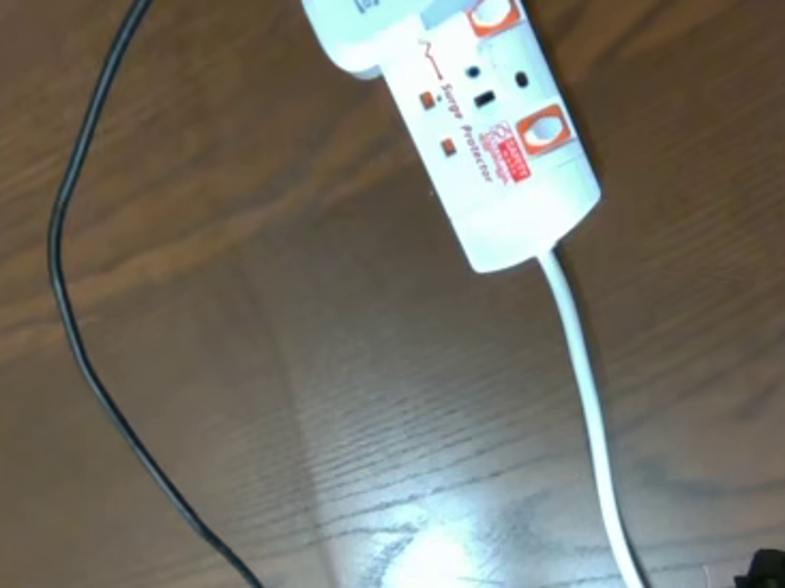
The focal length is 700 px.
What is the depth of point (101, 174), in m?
0.370
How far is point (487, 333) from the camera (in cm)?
35.3
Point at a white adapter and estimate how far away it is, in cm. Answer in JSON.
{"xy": [451, 48], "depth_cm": 30.0}
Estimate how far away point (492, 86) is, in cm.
30.1
